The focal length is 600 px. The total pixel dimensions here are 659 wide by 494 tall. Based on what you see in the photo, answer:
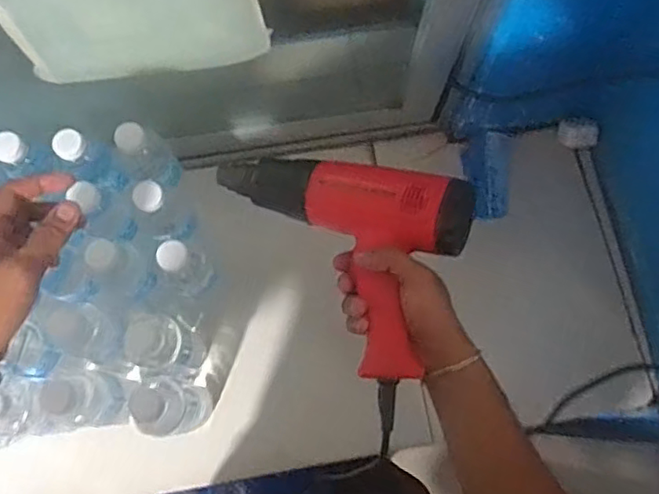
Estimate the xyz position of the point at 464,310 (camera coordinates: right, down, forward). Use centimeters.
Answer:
(19.7, 9.3, 87.5)

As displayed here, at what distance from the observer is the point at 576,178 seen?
86.3 centimetres

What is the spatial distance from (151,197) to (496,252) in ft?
1.627

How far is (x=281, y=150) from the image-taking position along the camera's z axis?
2.786ft

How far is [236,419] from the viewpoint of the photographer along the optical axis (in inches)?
30.73

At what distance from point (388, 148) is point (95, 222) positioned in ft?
1.379

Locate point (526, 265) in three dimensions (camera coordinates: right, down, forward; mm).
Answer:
(276, 26, 845)

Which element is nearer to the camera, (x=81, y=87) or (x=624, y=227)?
(x=81, y=87)

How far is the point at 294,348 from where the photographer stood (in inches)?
31.73

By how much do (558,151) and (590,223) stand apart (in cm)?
11.5

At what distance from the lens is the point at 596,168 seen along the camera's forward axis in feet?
2.924

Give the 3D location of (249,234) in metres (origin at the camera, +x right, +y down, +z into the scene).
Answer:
(-0.110, -0.017, 0.819)

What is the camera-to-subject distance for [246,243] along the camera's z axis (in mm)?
818

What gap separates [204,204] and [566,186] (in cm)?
50.8

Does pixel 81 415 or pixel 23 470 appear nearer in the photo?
pixel 81 415

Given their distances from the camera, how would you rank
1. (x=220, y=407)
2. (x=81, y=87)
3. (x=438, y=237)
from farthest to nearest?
1. (x=220, y=407)
2. (x=81, y=87)
3. (x=438, y=237)

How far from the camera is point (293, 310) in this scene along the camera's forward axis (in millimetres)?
811

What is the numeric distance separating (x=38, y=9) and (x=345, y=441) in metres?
0.588

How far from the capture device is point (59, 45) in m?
0.582

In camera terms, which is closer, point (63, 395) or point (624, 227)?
point (63, 395)

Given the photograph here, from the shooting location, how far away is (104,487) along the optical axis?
2.490ft

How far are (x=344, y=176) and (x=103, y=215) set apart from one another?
308mm

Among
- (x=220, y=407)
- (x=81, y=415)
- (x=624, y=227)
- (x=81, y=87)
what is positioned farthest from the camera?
(x=624, y=227)
